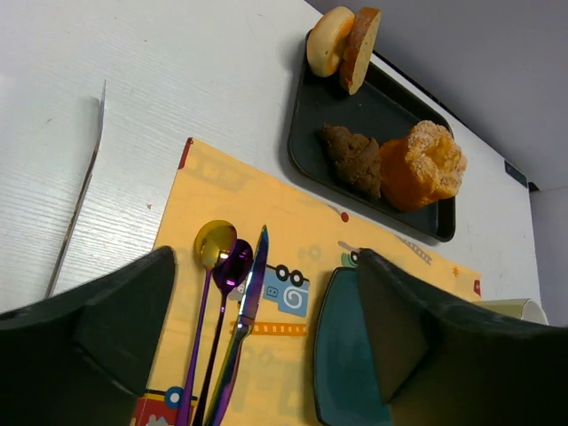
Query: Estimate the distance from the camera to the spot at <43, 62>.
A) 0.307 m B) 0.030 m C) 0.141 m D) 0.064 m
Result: A)
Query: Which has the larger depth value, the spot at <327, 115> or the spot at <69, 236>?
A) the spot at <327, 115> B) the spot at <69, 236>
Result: A)
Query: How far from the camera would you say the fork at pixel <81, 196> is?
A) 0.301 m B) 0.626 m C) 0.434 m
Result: A)
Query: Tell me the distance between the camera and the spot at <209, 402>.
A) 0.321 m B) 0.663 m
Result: A)
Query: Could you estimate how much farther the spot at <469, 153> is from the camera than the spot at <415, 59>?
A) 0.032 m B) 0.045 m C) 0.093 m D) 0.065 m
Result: C)
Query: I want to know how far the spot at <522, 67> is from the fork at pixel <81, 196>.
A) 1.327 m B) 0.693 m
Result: B)
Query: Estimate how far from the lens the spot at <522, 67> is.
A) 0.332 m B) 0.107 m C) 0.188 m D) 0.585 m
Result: D)
